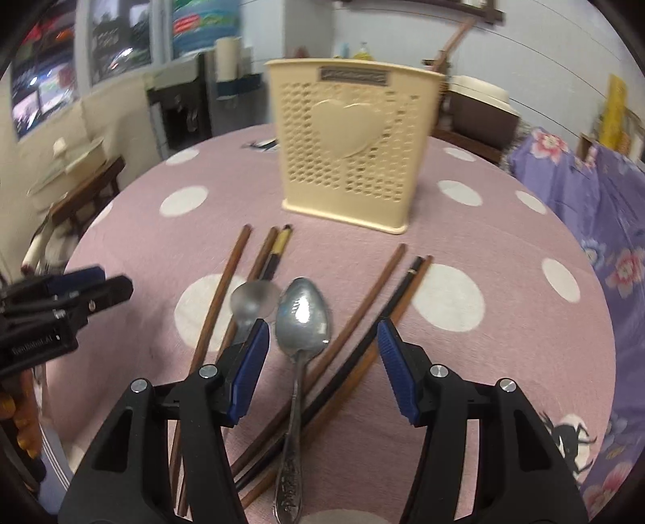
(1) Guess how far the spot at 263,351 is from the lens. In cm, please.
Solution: 10.6
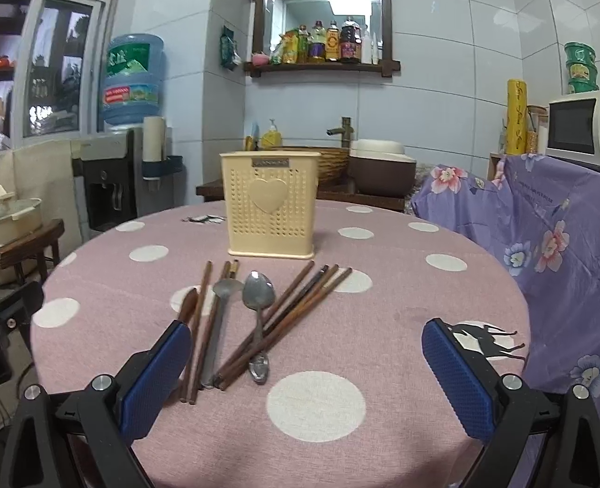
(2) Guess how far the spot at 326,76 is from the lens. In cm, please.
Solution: 123.9
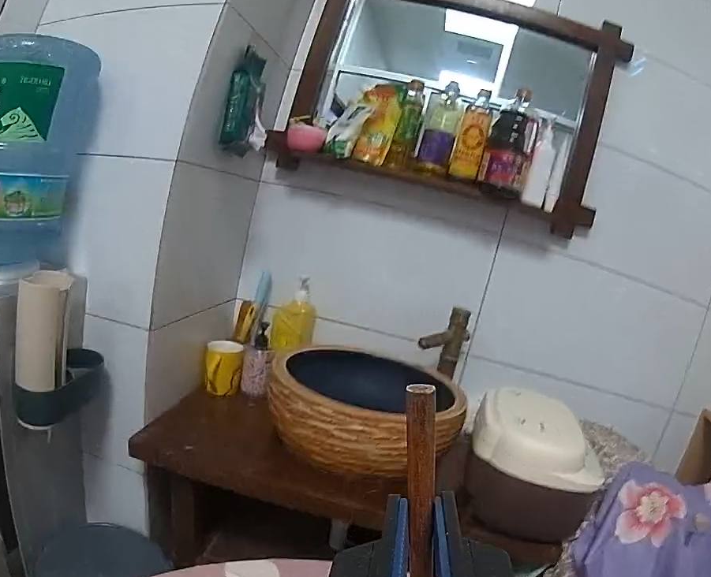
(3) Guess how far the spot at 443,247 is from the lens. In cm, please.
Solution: 112.0
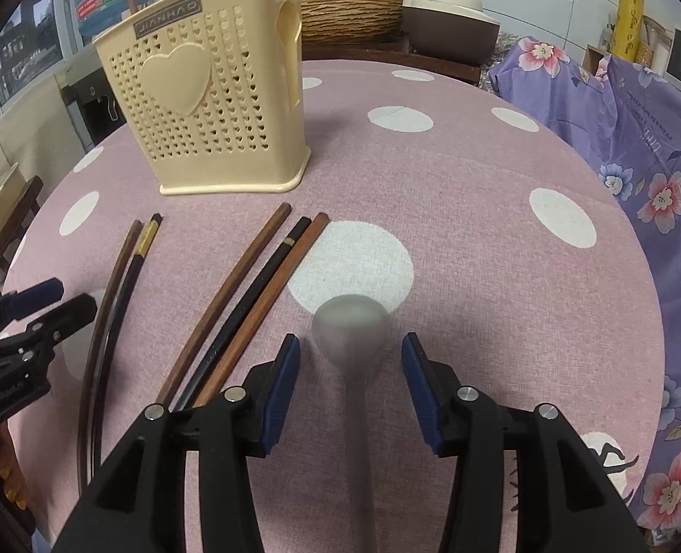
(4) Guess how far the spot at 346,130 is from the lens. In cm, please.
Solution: 24.6
